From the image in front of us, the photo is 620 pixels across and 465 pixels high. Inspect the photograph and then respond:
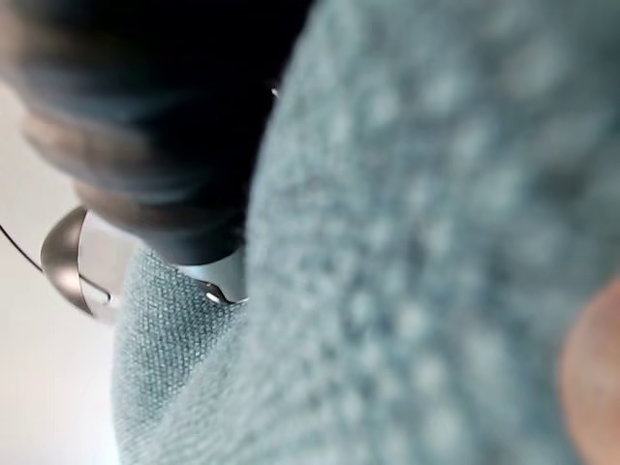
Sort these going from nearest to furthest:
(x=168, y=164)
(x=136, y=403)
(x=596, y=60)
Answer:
1. (x=596, y=60)
2. (x=168, y=164)
3. (x=136, y=403)

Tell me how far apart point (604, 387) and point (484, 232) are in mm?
38

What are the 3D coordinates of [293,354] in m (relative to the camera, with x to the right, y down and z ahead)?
(-0.001, 0.018, 0.050)

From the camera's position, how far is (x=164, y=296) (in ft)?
0.310

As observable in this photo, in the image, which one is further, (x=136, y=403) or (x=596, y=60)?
(x=136, y=403)

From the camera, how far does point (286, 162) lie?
0.059m

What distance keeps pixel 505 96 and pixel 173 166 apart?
0.055 metres

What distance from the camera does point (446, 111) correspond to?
0.037 metres

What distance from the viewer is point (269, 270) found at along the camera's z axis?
62 millimetres

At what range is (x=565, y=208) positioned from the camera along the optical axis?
32mm

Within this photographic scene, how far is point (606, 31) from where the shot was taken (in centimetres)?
3.0

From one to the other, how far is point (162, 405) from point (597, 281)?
10.1 centimetres

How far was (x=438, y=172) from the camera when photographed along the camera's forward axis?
0.128 feet

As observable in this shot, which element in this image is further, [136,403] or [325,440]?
[136,403]

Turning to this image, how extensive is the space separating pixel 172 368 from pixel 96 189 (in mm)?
57

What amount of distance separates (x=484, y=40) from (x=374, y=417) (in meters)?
0.046

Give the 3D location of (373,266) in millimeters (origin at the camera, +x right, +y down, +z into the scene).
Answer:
(11, 3, 42)

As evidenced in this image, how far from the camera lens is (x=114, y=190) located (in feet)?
0.211

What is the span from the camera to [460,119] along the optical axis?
3.7cm

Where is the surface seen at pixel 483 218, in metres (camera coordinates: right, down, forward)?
(0.022, -0.003, 0.036)

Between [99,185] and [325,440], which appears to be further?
[99,185]

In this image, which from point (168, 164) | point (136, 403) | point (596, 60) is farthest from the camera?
point (136, 403)
